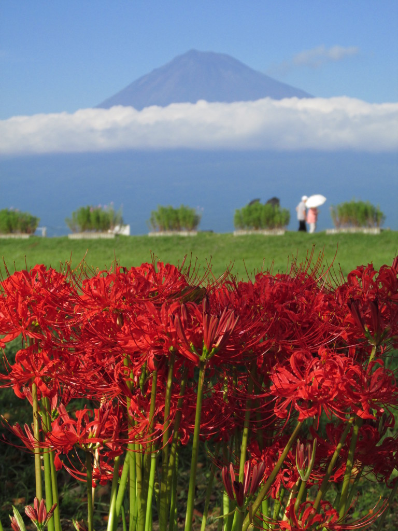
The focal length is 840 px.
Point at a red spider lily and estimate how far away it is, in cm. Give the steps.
Pixel: (86, 429)
Endpoints: (45, 434), (119, 425)
Apparent size = sqrt((119 - 45)^2 + (434 - 425)^2) = 75 px
Physical size: about 14.4 cm
Depth = focal length * physical size / apparent size = 840 * 14.4 / 75 = 161.3 cm
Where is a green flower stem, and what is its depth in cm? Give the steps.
Pixel: (176, 440)
Endpoints: (170, 521), (185, 367)
Apparent size = sqrt((185 - 170)^2 + (521 - 367)^2) = 155 px
Physical size: about 30.3 cm
Depth = focal length * physical size / apparent size = 840 * 30.3 / 155 = 164.2 cm
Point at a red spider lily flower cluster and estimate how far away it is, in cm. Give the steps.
Pixel: (247, 483)
Endpoints: (227, 494), (265, 464)
Apparent size = sqrt((265 - 227)^2 + (494 - 464)^2) = 48 px
Physical size: about 9.0 cm
Depth = focal length * physical size / apparent size = 840 * 9.0 / 48 = 157.5 cm
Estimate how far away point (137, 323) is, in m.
1.588
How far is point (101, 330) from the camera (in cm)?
161.7
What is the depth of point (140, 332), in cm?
158.4
